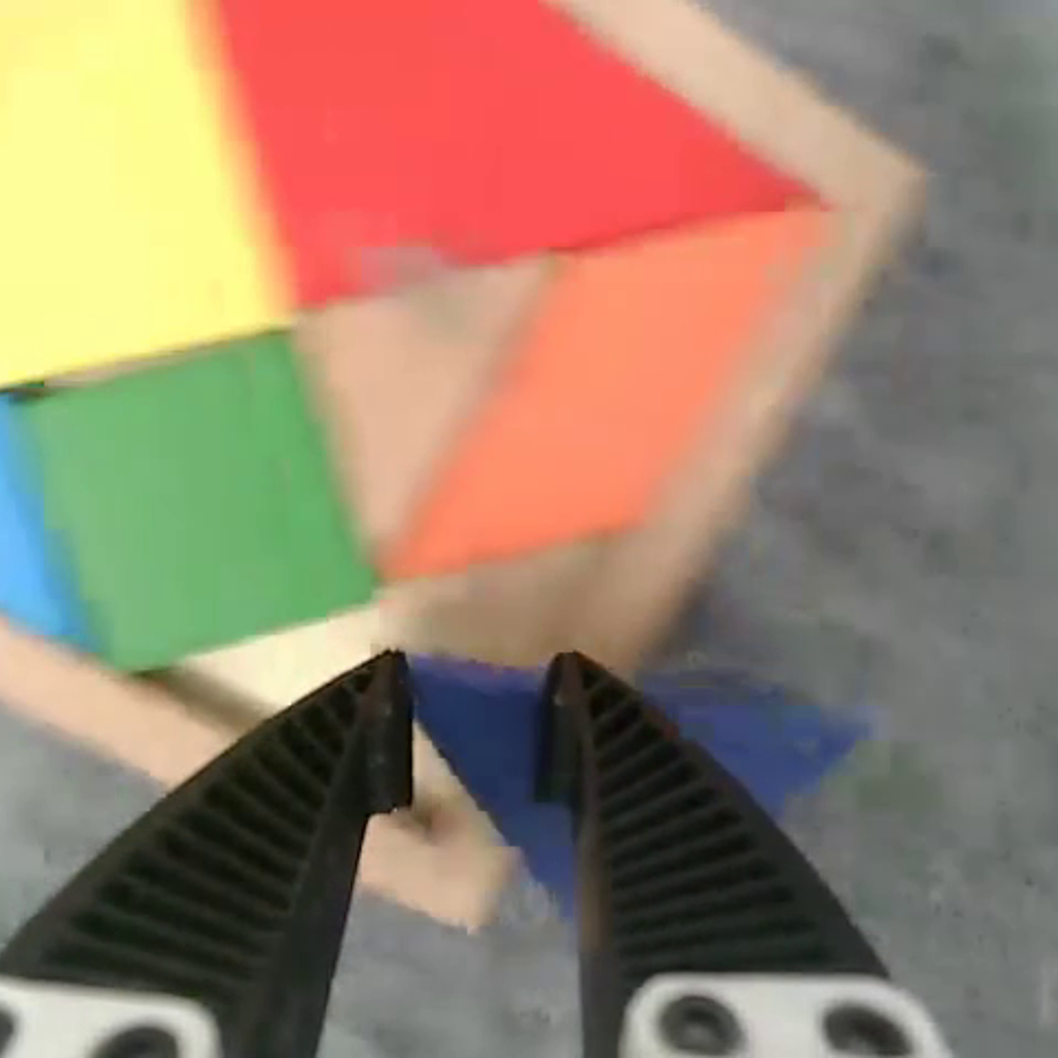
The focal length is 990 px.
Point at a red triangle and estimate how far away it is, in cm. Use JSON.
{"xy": [459, 131], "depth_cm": 12.1}
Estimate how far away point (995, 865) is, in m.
0.155
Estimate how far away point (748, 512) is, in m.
0.143
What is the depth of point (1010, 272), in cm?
14.2
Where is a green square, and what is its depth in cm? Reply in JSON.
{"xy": [199, 519], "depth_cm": 12.4}
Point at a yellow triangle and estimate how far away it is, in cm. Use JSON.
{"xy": [54, 210], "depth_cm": 11.8}
